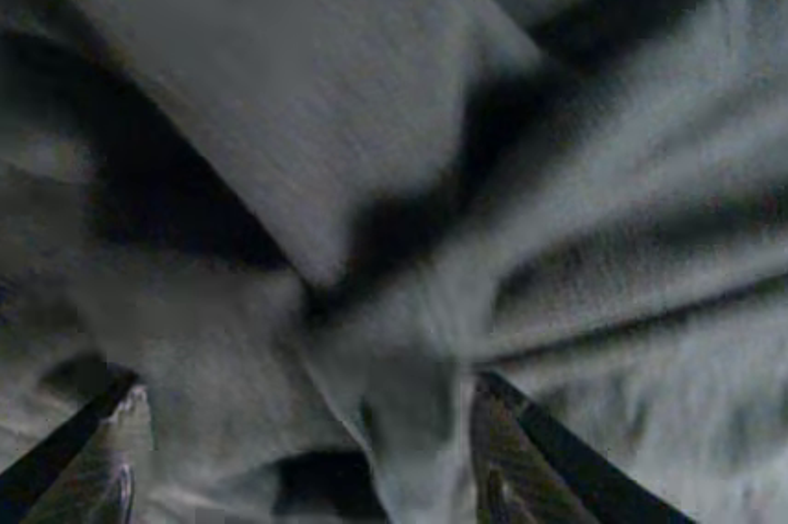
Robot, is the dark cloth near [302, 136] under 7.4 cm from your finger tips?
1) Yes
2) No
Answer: 1
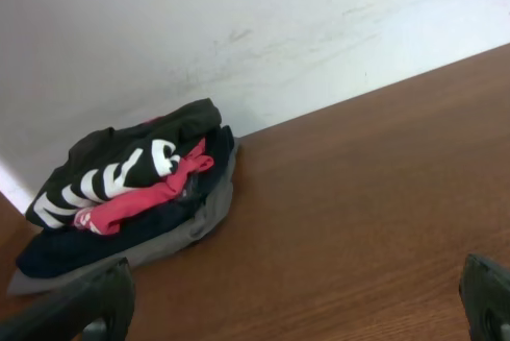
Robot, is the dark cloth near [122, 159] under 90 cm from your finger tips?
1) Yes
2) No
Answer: 1
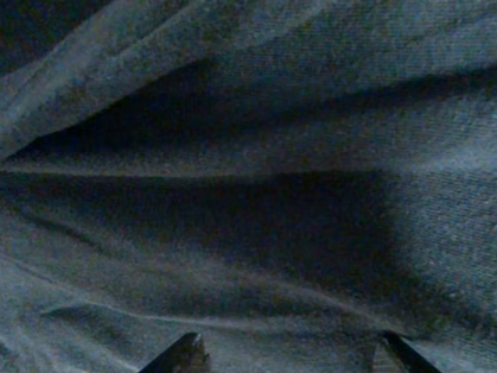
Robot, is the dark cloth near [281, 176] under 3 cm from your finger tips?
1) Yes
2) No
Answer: 2
